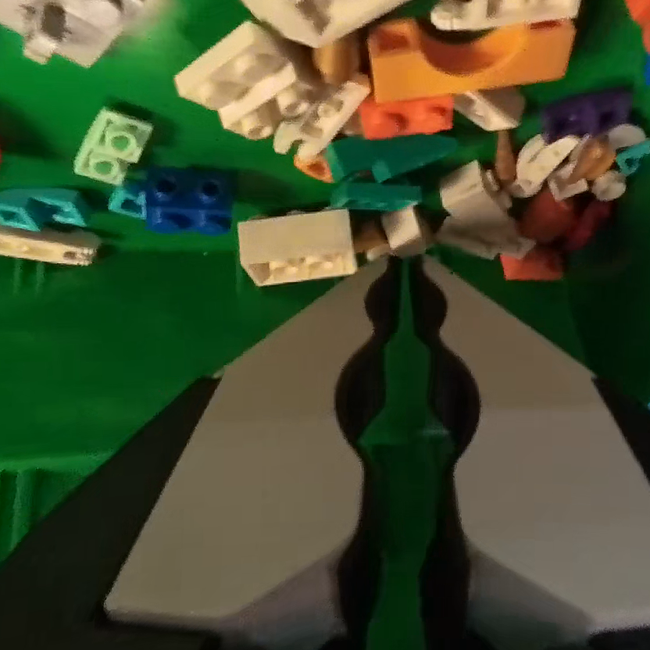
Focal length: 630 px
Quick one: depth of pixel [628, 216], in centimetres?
14.3 cm

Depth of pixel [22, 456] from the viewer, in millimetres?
138 mm

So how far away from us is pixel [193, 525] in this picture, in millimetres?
76 mm

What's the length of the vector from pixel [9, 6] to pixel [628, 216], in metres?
0.128 m

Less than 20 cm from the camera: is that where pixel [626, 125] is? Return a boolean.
True

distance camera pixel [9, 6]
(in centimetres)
9.5 cm

